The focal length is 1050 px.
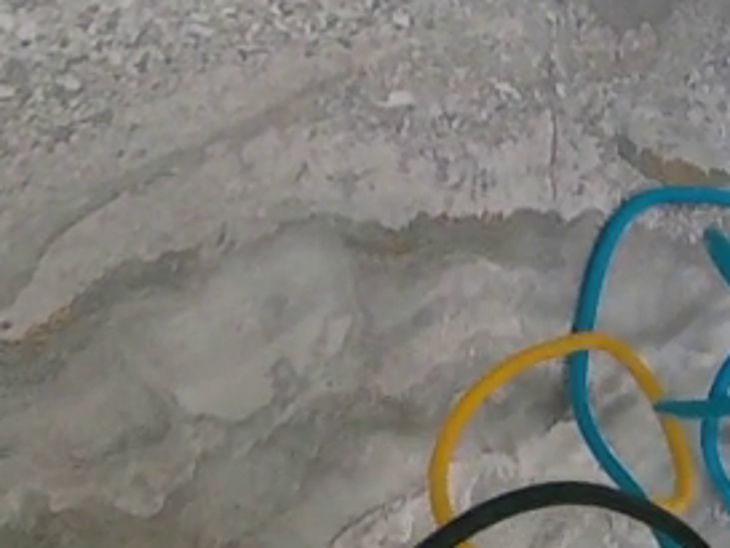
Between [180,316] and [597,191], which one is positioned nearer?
[180,316]

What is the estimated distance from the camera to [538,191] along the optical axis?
0.129 meters

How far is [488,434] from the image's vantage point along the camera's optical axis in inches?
4.89

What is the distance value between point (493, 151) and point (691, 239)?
33 mm

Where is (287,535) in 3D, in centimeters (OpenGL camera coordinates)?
(-0.8, -2.7, -11.1)

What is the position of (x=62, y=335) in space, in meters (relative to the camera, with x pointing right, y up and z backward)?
(-0.029, -0.006, -0.100)

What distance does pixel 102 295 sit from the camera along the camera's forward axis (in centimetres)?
10.2

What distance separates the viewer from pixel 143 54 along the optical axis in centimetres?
10.5

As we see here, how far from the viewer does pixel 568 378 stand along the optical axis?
13.0 centimetres

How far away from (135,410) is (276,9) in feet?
0.148

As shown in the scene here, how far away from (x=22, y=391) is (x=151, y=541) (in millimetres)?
20

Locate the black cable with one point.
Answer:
(536, 503)

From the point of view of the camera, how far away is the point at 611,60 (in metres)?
0.135

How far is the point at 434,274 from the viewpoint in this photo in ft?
0.397

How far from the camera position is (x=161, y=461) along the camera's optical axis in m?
0.105
